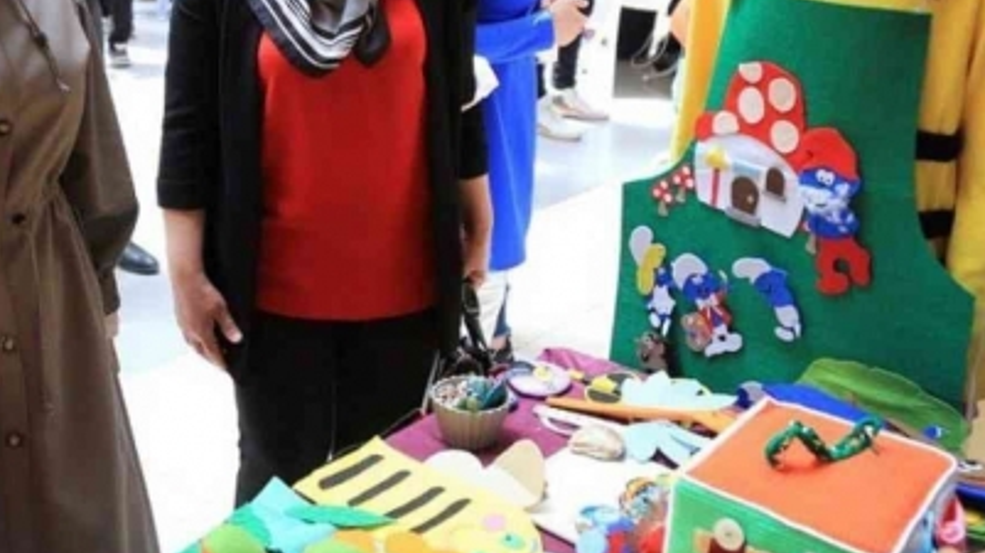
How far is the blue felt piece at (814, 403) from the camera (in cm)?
155.0
